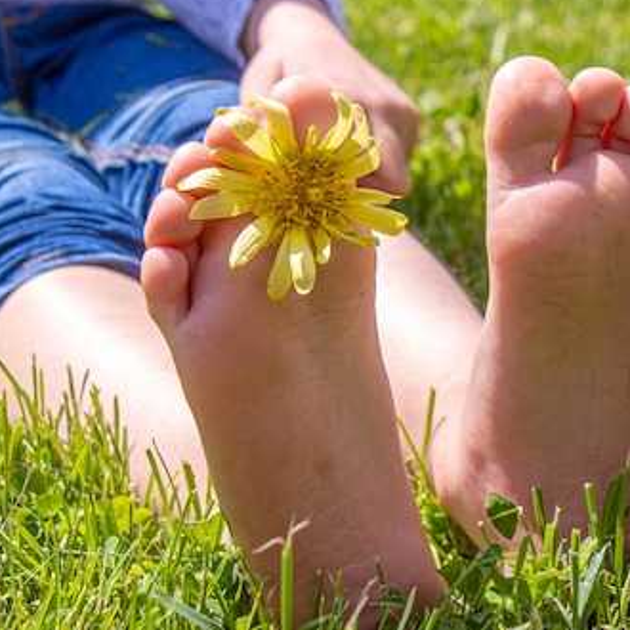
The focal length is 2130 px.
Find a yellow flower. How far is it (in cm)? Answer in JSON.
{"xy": [294, 189], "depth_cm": 59.3}
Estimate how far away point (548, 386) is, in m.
0.64
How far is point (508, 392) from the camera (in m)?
0.64
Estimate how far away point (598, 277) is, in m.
0.63
